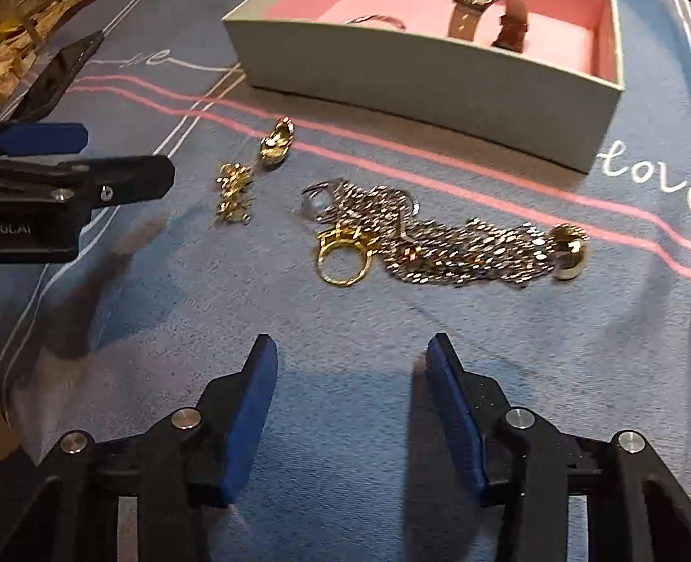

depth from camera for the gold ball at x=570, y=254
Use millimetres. 131 millimeters
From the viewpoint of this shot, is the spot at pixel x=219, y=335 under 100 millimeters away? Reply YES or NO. NO
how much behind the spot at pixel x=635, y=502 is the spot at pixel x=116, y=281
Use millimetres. 114 millimeters
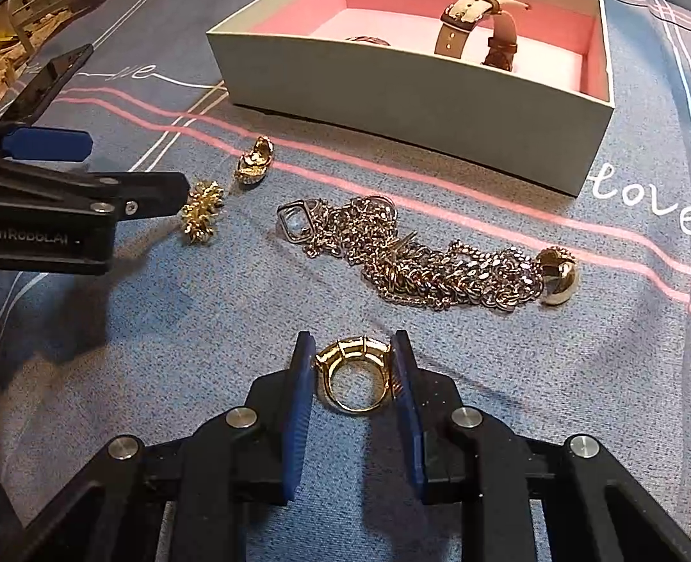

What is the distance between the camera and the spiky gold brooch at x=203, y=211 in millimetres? 169 millimeters
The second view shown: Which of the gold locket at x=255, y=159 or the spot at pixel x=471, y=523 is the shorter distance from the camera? The spot at pixel x=471, y=523
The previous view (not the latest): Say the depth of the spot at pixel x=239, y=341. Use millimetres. 142 millimeters
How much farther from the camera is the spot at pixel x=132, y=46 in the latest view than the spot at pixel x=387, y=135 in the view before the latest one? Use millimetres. 125 millimeters
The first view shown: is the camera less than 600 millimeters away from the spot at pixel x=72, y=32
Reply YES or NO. YES
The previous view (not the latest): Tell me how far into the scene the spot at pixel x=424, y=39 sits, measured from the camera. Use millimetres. 133 millimeters
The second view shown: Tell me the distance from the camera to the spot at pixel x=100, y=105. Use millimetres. 235 millimeters
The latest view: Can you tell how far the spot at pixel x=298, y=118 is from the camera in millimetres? 198 millimeters
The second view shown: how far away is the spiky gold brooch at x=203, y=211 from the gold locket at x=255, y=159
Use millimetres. 38 millimeters
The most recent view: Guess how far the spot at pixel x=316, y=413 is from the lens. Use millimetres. 119 millimeters
